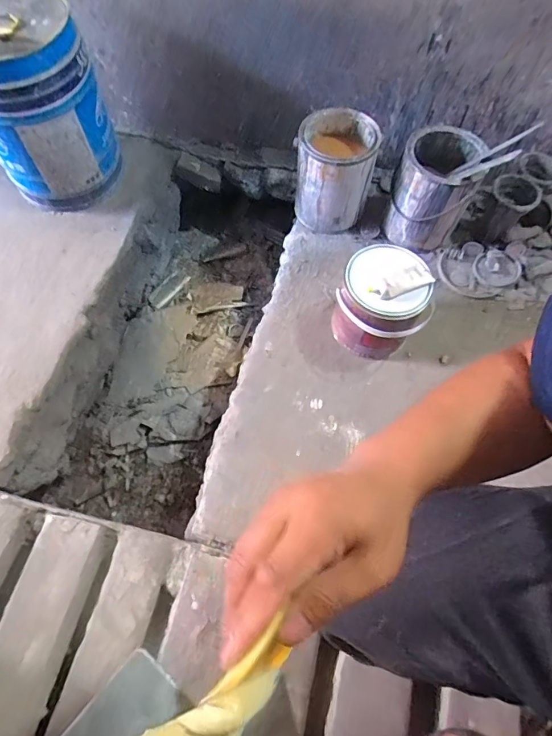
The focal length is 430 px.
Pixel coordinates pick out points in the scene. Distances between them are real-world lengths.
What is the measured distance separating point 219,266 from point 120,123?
46.0cm

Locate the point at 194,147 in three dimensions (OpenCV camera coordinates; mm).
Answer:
(-223, -607, 1186)

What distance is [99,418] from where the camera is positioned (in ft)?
3.530

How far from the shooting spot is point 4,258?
1012 millimetres

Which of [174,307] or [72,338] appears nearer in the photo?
[72,338]

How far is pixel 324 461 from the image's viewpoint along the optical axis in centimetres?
78.4

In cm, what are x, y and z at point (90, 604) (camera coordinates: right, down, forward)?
(-33.8, 43.1, 78.4)

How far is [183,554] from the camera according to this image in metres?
0.737

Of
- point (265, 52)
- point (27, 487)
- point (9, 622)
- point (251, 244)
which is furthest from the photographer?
point (251, 244)

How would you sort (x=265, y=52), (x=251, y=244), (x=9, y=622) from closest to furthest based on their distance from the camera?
(x=9, y=622)
(x=265, y=52)
(x=251, y=244)

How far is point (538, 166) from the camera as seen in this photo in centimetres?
96.7

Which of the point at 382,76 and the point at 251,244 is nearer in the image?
the point at 382,76

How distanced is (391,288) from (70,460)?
2.683 feet

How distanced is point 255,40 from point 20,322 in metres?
0.880

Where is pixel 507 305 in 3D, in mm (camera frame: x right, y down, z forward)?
(510, -139, 949)

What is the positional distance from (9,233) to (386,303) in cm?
91.0

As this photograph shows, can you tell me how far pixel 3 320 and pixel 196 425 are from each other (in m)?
0.486

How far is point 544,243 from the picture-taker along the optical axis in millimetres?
1010

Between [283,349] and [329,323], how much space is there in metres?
0.113

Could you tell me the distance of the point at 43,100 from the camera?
2.777 feet

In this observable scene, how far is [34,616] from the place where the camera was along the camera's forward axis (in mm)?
685

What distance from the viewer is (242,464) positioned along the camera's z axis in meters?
0.781

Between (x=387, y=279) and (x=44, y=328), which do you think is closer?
(x=387, y=279)
